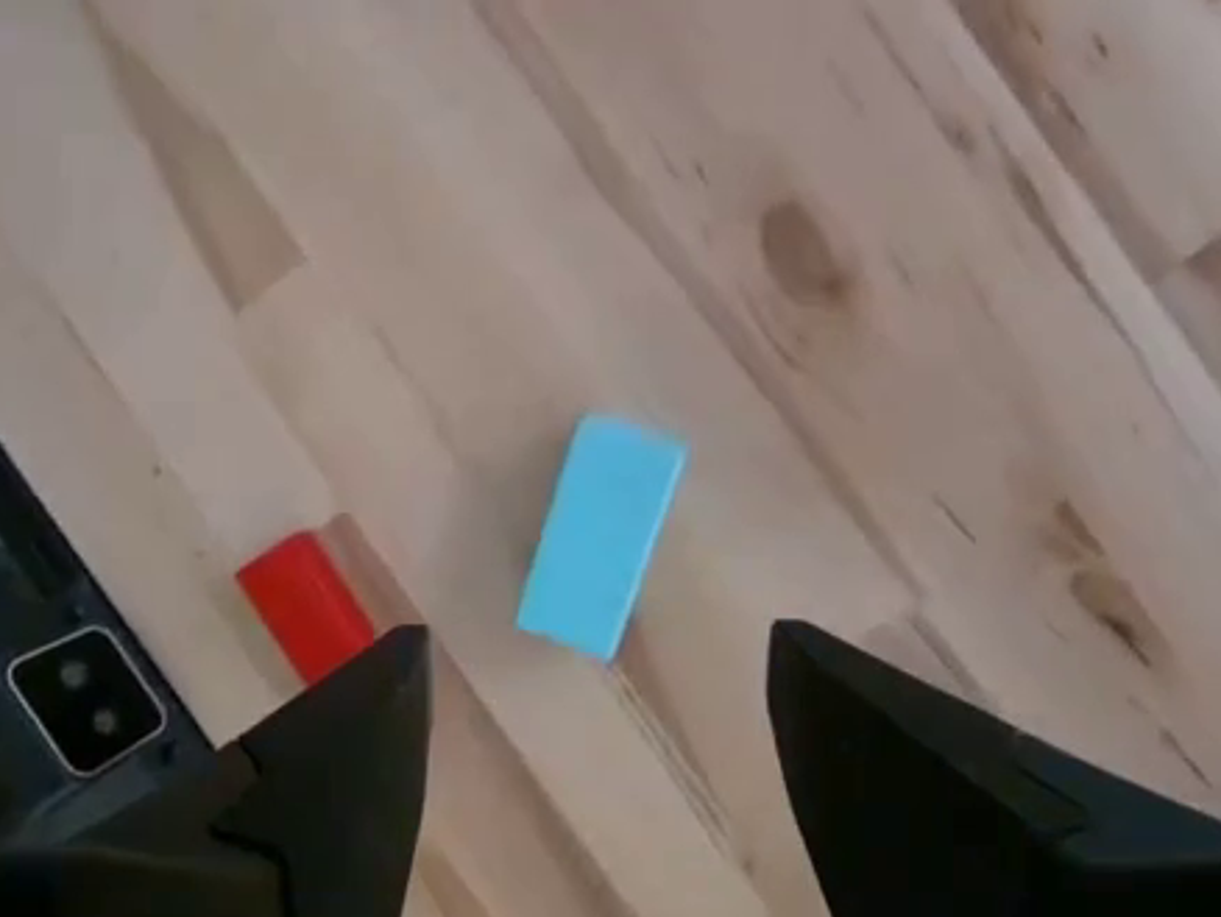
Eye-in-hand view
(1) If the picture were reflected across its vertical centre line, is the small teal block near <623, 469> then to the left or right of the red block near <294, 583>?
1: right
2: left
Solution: 2
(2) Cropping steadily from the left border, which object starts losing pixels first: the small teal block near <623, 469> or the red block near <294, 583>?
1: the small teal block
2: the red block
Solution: 2
